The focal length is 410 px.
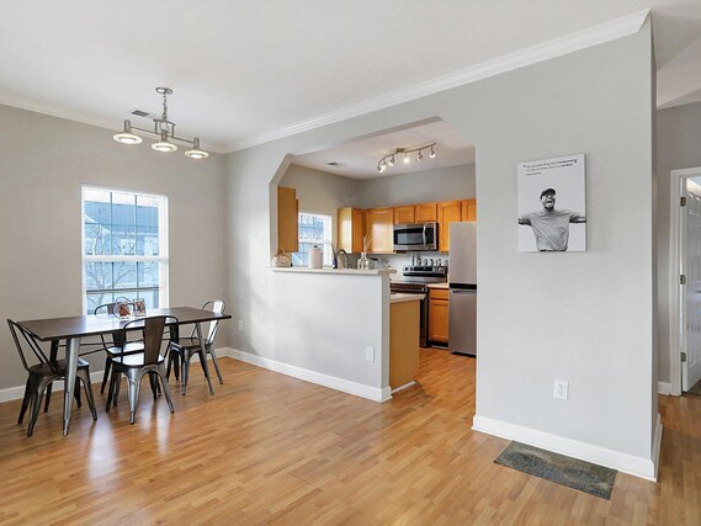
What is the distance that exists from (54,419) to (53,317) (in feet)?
3.66

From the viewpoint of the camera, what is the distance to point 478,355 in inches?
122

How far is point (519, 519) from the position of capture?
2.06 metres

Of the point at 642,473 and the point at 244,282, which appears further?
the point at 244,282

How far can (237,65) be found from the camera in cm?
304

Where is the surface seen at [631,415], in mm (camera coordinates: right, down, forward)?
(1683, 916, 2473)

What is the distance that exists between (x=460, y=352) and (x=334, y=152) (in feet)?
10.6

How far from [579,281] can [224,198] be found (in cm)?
427

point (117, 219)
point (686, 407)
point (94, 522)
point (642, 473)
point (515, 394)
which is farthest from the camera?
point (117, 219)

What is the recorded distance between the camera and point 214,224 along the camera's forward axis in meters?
5.28

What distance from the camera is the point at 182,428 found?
122 inches

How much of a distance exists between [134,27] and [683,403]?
5220 millimetres

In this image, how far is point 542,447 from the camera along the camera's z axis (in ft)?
9.08

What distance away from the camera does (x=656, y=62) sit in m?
2.90

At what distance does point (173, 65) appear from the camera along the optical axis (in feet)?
9.92

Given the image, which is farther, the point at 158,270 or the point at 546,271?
the point at 158,270

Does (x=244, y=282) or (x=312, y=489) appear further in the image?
(x=244, y=282)

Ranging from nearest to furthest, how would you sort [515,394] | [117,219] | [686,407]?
[515,394] < [686,407] < [117,219]

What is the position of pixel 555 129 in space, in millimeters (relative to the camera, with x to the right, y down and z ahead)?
(1357, -884, 2731)

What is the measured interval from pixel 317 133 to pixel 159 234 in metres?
2.26

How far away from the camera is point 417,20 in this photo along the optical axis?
2.46 metres

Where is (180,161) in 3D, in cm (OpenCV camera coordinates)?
(-207, -123, 492)

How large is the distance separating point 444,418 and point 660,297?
245 cm
